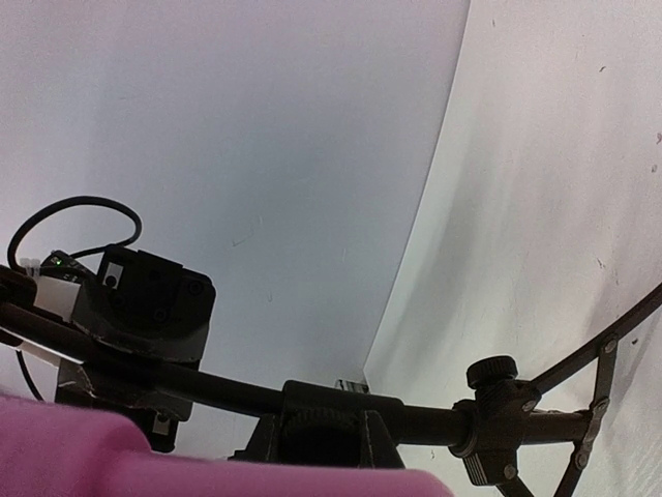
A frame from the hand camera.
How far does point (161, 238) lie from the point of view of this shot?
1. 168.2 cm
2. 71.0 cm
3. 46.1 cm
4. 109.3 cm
3.
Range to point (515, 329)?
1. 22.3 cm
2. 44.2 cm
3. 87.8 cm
1.
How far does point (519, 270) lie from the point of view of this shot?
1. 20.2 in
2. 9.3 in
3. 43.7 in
2.
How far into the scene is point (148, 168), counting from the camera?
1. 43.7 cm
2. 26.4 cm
1.
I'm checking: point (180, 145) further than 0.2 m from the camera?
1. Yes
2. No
1.
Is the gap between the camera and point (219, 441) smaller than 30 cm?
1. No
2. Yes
1.
